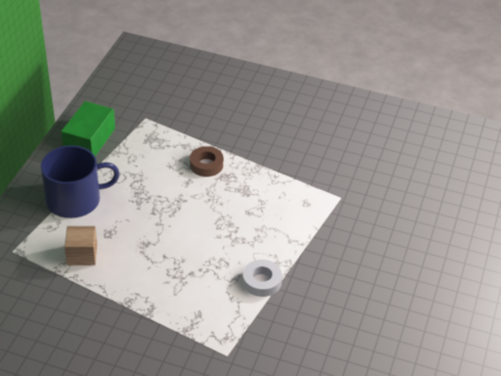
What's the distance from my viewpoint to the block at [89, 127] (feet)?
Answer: around 6.0 feet
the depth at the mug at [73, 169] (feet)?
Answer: around 5.8 feet
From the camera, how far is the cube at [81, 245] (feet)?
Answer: around 5.4 feet
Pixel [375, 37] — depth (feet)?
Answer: around 11.0 feet
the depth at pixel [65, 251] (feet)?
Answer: around 5.4 feet
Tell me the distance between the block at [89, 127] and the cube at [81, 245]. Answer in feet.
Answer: around 0.9 feet
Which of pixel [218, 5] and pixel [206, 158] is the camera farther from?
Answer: pixel [218, 5]
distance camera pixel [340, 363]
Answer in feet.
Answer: around 5.1 feet
